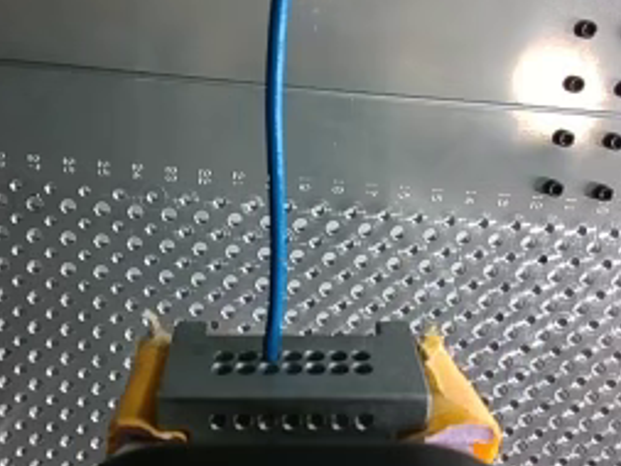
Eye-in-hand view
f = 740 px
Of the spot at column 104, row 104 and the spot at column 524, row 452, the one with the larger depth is the spot at column 524, row 452.
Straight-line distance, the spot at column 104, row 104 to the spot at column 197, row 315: 14.0 centimeters.
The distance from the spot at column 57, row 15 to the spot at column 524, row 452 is 39.9 centimeters.
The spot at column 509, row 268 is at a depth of 46.2 centimeters.
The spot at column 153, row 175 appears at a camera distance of 43.5 centimeters.
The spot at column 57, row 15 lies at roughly 40.9 centimeters from the camera.
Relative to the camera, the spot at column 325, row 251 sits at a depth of 45.4 centimeters.
